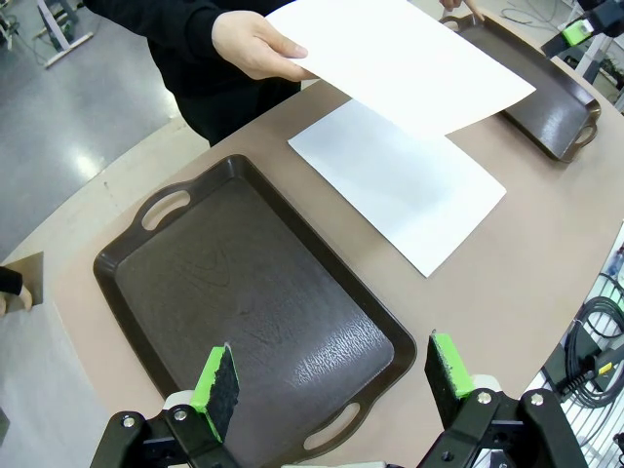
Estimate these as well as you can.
### Figure out whether the point at <231, 30> or the point at <64, 339> is nearer the camera.
the point at <231, 30>

### what's the gap in depth from the point at <480, 198> to the point at <97, 421>
(in inches)
25.7 inches

### is the camera less than 42 inches away from the point at <82, 84>
Answer yes or no.
no

### Give me the range from the camera to the point at <183, 231>. (in inches)
19.4 inches

### How far is the point at <278, 320> from me, looking through this camera? (in inches)
17.3 inches

